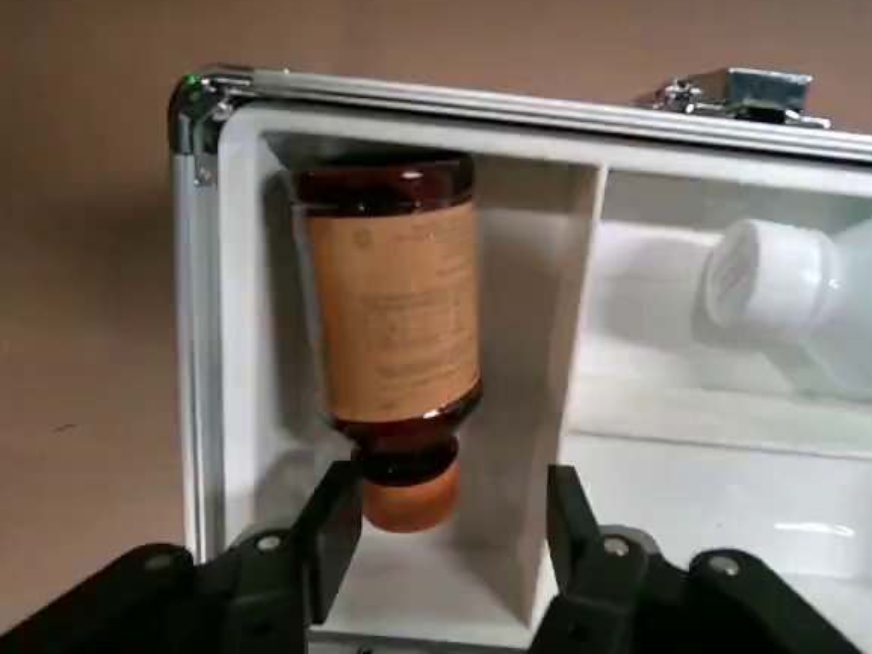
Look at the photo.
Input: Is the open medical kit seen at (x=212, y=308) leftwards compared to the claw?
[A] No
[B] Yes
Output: B
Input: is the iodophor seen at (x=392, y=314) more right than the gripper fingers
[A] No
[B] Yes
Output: A
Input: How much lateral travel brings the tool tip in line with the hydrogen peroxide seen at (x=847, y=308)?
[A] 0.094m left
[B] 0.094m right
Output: B
